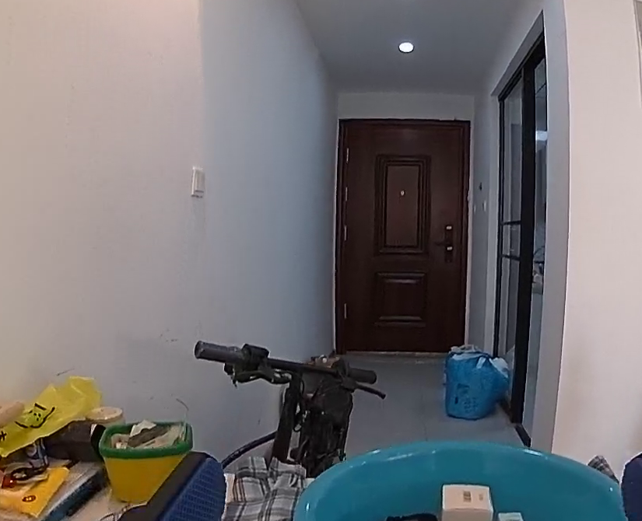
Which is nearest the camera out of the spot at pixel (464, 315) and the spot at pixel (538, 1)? the spot at pixel (538, 1)
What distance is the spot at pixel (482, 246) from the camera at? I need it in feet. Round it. 12 feet
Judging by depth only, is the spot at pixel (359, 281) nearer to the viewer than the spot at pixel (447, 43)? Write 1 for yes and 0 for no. 0
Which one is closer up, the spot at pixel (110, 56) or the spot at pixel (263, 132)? the spot at pixel (110, 56)
